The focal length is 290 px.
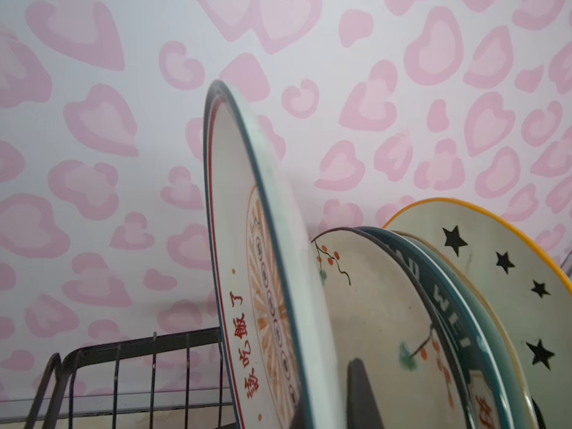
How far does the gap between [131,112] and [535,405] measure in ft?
1.27

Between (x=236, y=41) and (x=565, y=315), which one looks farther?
(x=236, y=41)

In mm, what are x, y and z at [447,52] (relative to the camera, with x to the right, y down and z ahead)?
(182, -172, 302)

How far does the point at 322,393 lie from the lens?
2.38 inches

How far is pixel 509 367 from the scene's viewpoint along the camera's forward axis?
0.12 meters

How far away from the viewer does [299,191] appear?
0.36m

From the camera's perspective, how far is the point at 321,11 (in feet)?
0.93

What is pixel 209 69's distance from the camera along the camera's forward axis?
29.9 cm

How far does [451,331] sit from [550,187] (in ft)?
1.39

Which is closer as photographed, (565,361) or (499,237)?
(565,361)

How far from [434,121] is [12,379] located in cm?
62.3

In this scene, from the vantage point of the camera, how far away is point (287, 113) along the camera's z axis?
1.057 feet

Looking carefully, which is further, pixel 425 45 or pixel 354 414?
pixel 425 45

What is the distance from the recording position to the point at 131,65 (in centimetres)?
29.4

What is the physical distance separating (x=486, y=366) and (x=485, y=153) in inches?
13.20

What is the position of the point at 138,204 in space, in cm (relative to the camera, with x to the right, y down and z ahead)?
(-15.8, -1.0, 35.3)

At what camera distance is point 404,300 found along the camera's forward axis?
5.52 inches

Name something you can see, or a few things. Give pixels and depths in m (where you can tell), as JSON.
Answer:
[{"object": "lettered-rim plate", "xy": [448, 306], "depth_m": 0.134}, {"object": "branch plate", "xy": [380, 333]}, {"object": "star plate", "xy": [529, 311], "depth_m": 0.153}]
